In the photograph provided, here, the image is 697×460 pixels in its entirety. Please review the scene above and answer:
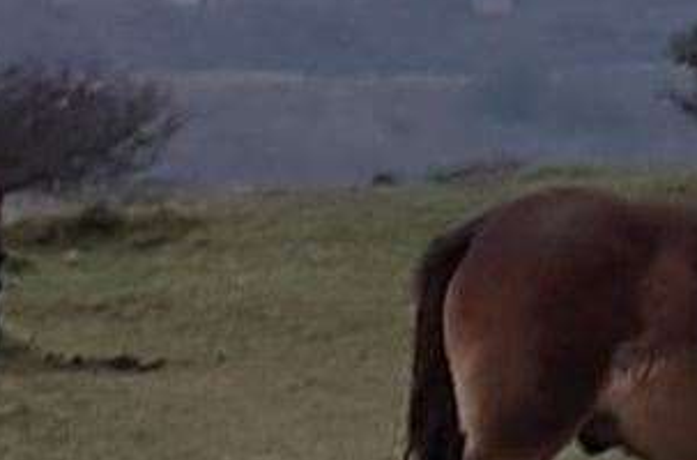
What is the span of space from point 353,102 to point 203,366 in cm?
3628

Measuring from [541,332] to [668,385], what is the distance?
36 cm

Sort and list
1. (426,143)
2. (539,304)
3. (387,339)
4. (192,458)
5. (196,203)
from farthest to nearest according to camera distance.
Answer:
1. (426,143)
2. (196,203)
3. (387,339)
4. (192,458)
5. (539,304)

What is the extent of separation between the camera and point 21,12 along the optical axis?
62.7m

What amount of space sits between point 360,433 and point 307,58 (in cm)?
4766

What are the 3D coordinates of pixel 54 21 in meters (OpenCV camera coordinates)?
(-6.17, -4.37, 63.55)

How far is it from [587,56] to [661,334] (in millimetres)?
52171

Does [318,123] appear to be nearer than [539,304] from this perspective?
No

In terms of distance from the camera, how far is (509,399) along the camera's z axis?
7558 millimetres

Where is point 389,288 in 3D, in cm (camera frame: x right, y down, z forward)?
(31, 44, 2244)

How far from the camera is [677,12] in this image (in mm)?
62623

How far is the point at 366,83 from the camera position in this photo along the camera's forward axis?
187 ft

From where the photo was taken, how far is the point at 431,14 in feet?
212

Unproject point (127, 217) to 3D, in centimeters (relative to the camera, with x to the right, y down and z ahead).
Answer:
(-208, -12, 2848)

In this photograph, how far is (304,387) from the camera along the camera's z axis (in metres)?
17.2

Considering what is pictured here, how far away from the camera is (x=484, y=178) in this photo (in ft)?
110

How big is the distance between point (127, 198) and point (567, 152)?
732 inches

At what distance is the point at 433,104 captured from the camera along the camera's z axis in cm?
5555

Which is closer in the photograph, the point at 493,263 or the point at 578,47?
the point at 493,263

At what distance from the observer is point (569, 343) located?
7522 mm

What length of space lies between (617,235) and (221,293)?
14815 millimetres

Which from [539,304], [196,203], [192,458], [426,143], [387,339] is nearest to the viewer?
[539,304]
